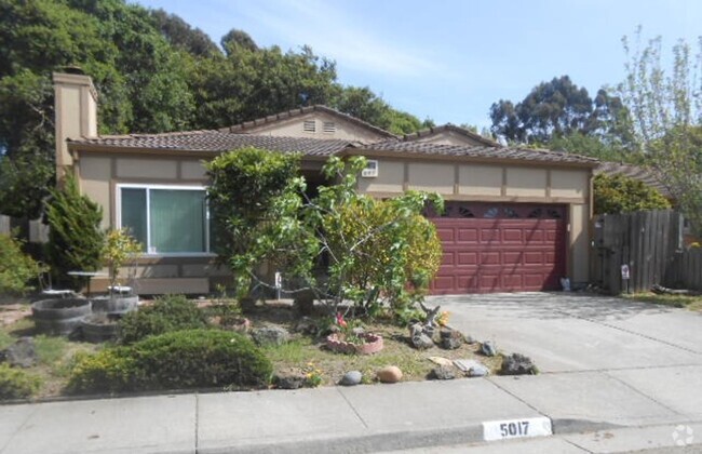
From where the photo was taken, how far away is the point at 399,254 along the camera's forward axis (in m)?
8.58

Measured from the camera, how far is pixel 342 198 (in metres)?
8.95

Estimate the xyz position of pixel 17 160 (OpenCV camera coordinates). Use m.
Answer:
(-10.52, -2.10, 18.86)

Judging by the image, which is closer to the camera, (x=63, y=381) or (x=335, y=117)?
(x=63, y=381)

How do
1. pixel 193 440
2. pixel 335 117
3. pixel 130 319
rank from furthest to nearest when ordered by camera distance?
pixel 335 117
pixel 130 319
pixel 193 440

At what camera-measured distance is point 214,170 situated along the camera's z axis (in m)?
10.4

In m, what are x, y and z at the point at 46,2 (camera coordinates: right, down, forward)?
(-10.43, -7.69, 20.48)

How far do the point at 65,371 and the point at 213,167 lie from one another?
4.63m

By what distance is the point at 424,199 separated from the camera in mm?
8711

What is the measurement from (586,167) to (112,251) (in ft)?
36.7

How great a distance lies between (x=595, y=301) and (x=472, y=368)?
688cm

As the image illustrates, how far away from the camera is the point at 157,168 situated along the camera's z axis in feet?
41.4

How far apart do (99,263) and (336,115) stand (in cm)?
1186

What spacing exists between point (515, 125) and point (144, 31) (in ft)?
173

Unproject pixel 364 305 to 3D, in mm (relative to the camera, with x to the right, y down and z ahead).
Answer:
(204, 1184, 9031)

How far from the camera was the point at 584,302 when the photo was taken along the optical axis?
41.9 feet

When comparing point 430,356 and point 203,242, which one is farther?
point 203,242

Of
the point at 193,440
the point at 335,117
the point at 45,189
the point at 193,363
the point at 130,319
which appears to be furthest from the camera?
the point at 335,117

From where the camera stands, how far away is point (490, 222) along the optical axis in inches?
559

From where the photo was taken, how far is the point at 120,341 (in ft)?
24.7

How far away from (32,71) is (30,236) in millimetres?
8797

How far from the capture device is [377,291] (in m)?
8.91

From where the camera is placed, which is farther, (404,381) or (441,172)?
(441,172)
